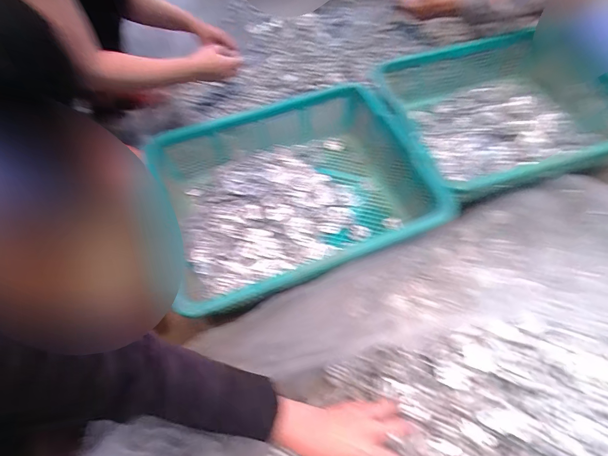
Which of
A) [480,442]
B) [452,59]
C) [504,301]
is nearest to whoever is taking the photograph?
[480,442]

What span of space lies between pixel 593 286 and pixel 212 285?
617mm

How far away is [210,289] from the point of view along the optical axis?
1.787 ft

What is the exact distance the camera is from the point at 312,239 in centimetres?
62.0

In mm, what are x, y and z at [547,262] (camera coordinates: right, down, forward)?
(413, 58, 536)

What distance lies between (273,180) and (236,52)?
14.33 inches

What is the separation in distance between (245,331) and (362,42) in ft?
2.892

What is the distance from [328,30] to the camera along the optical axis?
1.056m

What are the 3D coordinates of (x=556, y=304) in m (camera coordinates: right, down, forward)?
(0.377, 0.115, 0.473)

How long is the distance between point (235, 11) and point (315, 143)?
2.250ft

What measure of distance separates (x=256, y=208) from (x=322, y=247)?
0.489ft

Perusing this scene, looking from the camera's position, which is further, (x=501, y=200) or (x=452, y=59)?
(x=452, y=59)

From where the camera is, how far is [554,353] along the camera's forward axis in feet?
1.365

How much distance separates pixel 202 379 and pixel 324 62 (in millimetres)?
890

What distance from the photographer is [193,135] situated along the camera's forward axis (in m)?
0.655

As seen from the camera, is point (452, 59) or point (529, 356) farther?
point (452, 59)

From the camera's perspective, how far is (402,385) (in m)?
0.457

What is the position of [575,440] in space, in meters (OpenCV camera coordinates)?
(0.302, 0.237, 0.352)

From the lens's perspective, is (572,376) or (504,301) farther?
(504,301)

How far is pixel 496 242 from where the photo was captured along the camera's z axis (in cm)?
58.7

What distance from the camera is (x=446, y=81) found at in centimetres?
82.9

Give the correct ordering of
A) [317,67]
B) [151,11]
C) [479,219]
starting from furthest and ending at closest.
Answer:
[317,67]
[151,11]
[479,219]

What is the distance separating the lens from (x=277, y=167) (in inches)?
26.44
